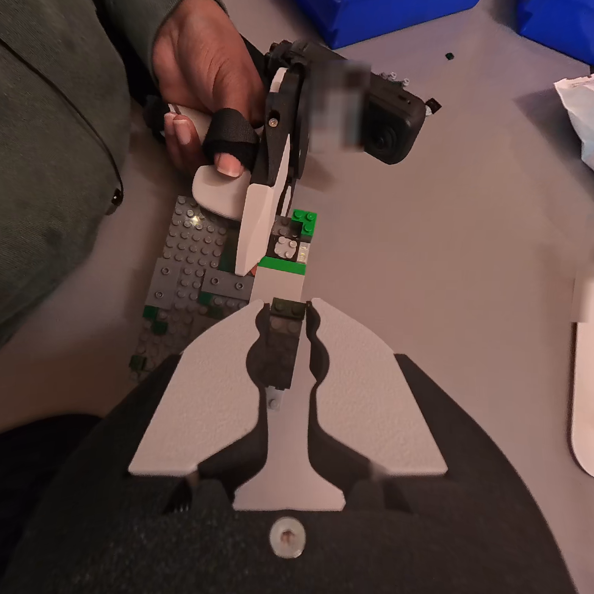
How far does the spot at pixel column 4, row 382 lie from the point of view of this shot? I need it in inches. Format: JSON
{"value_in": 7.7}
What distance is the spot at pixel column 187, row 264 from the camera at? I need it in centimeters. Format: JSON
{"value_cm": 19.8}
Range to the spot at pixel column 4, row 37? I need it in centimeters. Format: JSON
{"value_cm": 15.8}
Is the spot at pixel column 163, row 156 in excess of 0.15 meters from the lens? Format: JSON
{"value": true}
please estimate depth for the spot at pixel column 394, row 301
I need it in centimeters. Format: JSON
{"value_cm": 29.3}
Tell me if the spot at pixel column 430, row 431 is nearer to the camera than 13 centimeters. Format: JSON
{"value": true}
